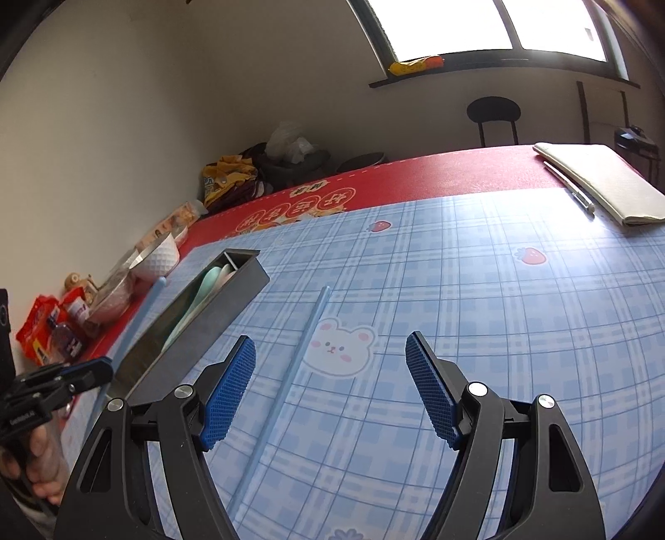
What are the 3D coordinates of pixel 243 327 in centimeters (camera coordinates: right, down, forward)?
(-8.9, 5.5, 25.9)

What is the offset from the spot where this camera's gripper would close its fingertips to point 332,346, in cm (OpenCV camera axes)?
(0.2, 1.8, 6.7)

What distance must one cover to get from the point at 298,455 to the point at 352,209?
1.076 ft

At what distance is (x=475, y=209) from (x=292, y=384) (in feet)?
0.864

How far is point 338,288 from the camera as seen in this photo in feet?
0.810

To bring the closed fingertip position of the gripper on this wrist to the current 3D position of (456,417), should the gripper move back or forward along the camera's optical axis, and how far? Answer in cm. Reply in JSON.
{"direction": "back", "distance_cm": 6.6}

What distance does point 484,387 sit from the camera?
0.070 m

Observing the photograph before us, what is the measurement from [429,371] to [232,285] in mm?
232

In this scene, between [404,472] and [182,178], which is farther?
[182,178]

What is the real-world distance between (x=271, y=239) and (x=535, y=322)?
374 millimetres

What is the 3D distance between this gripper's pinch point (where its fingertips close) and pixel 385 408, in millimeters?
57

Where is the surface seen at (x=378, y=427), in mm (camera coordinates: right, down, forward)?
(30, 90, 131)

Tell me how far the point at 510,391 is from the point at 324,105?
129.4 cm

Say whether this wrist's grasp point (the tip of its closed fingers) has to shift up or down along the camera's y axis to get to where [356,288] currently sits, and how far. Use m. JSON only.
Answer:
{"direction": "up", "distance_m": 0.025}

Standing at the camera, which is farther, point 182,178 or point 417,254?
point 182,178

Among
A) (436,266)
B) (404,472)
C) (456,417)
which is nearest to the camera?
(456,417)

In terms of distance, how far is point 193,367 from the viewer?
0.238 metres

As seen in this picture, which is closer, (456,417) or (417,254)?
(456,417)

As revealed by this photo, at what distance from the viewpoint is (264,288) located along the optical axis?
11.97 inches

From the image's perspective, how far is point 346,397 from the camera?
0.512 feet

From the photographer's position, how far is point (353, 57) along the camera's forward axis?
32.87 inches

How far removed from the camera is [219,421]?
0.071 metres

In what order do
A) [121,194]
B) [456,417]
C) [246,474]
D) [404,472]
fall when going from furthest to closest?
[121,194], [246,474], [404,472], [456,417]

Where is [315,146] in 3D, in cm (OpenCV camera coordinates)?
(-5.7, -57.7, 104.2)

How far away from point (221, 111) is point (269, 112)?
0.276 metres

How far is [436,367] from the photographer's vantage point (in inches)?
3.33

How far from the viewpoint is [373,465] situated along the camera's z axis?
0.113 metres
